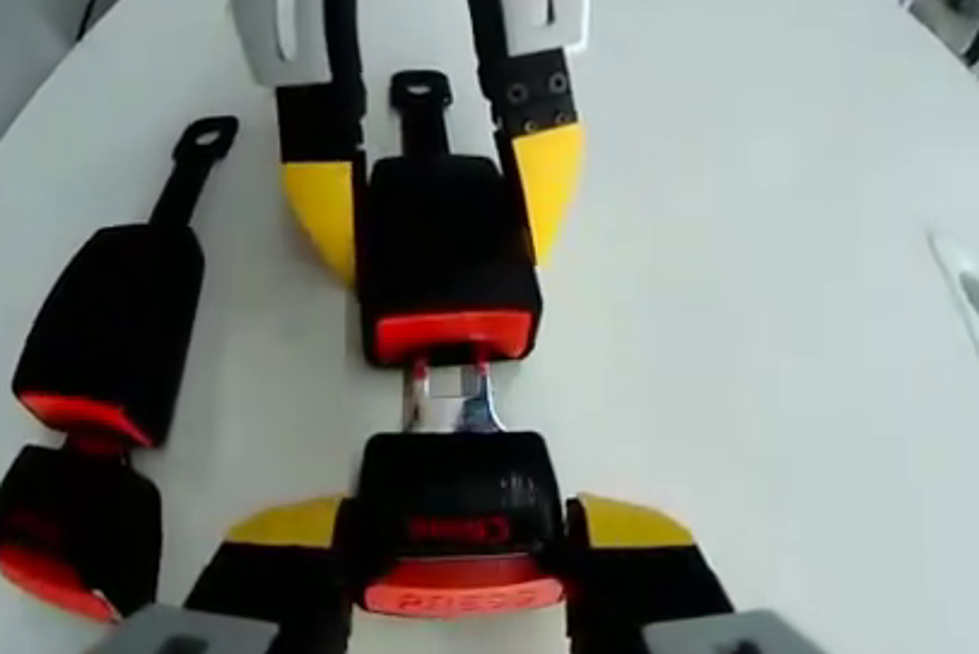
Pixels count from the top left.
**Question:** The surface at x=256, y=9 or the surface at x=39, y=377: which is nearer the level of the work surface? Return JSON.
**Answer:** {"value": "surface at x=39, y=377"}

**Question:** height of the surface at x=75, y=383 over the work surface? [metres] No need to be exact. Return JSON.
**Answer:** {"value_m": 0.03}

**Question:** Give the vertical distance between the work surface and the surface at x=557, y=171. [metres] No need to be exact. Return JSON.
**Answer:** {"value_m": 0.04}

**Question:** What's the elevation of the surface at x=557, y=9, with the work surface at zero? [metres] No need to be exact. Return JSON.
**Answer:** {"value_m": 0.09}

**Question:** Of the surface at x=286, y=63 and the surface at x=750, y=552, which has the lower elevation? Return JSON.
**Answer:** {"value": "surface at x=750, y=552"}

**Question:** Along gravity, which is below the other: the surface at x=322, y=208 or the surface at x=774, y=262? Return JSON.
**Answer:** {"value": "surface at x=774, y=262"}

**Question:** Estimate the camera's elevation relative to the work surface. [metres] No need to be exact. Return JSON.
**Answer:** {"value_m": 0.15}

